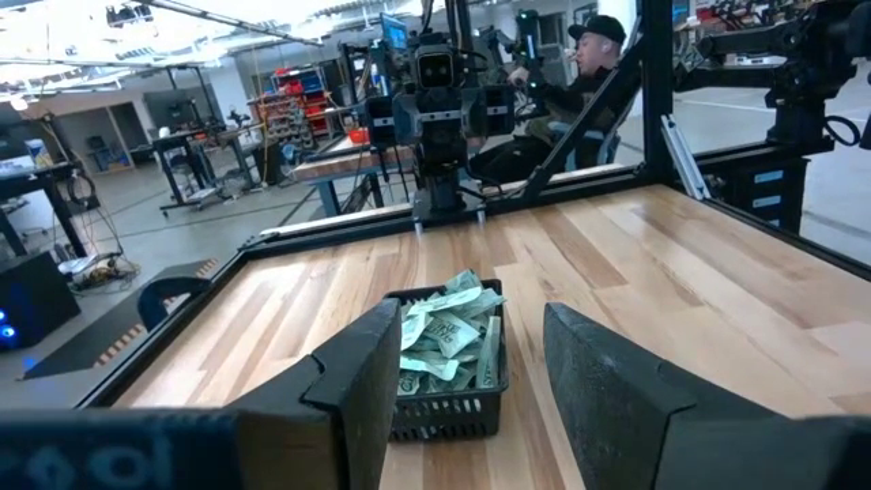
How much do the fingers need to go left or right to get in line with the black tray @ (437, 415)?

1.2 cm to the left.

The black tray: does the gripper go up or down in its camera picture to point straight at it?

Down.

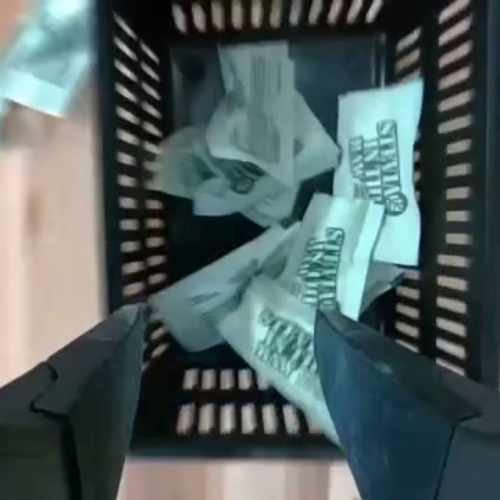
How much do the fingers need to go left or right to get in line with the bin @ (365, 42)?

5.5 cm to the right.

The bin: does the gripper go up or down in its camera picture to point straight at it?

Up.

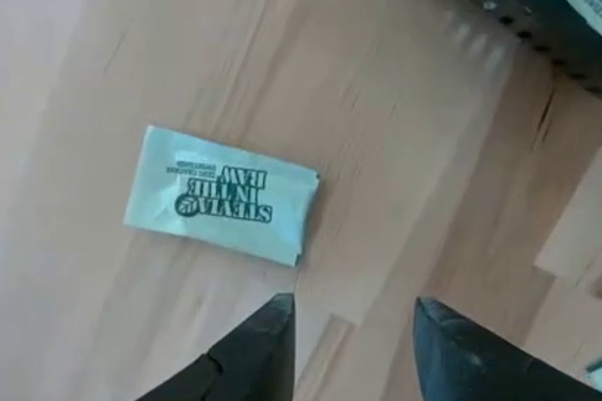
How much do the fingers need to go left or right to get in line with the pale green stevia sachet @ (220, 196)?

4.4 cm to the left.

The pale green stevia sachet @ (220, 196): does the gripper go up or down in its camera picture to point straight at it?

Up.

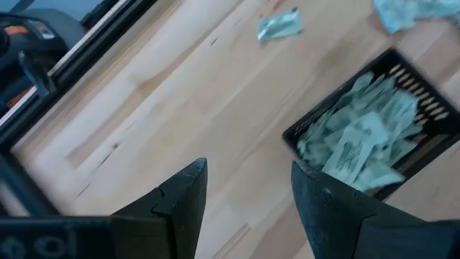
How much do the fingers need to go left or right to get in line with the black tray @ (438, 116)?

21.0 cm to the right.

